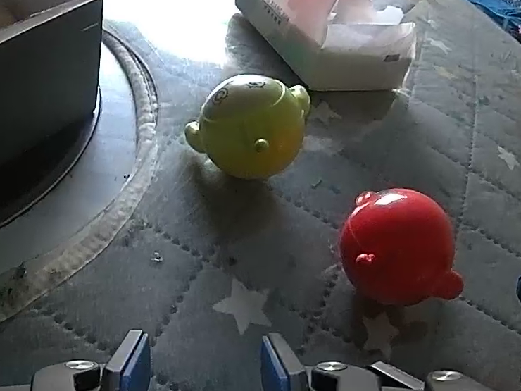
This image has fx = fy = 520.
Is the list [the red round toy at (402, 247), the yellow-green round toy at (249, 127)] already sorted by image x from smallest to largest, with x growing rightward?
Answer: no
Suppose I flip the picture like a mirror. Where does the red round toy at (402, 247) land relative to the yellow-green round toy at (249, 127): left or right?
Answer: left
